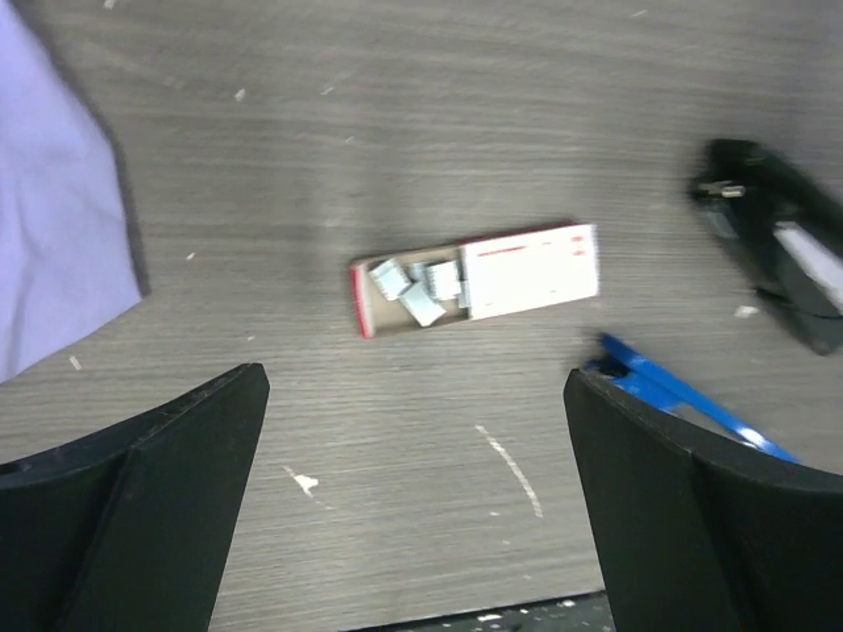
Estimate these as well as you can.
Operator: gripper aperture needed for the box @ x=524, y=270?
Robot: 39 mm
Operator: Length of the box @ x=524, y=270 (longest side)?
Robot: 125 mm
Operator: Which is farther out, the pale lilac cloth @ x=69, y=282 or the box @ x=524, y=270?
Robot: the box
